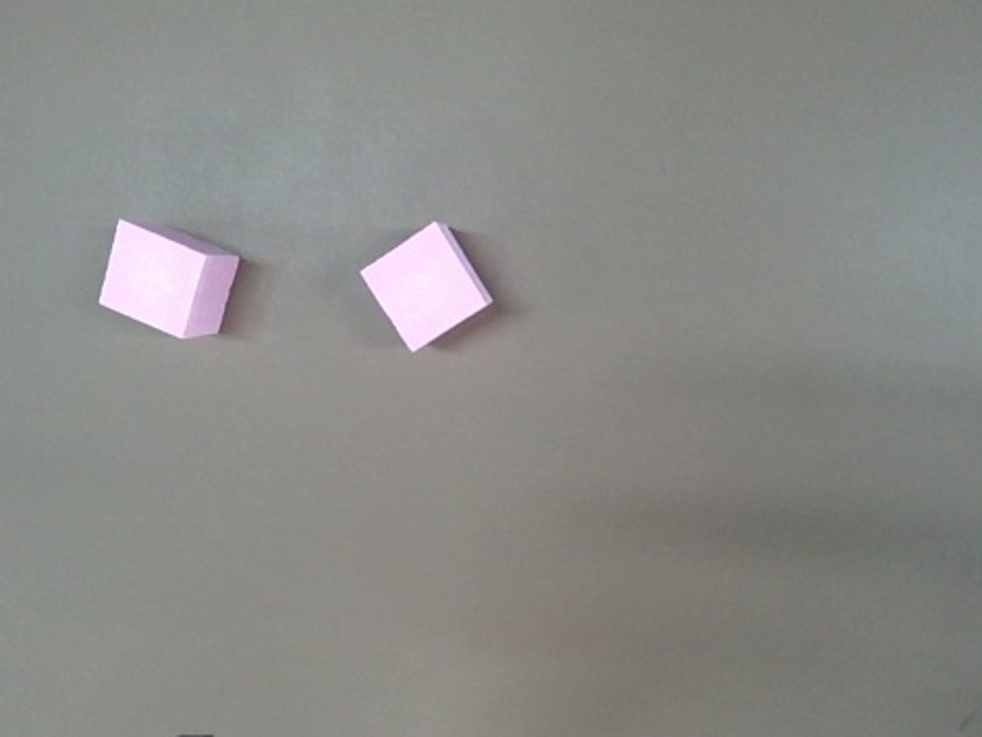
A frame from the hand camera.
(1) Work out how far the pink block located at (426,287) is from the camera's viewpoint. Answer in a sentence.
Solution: The range from the camera to the pink block located at (426,287) is 0.532 m.
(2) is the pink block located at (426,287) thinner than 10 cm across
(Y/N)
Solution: Y
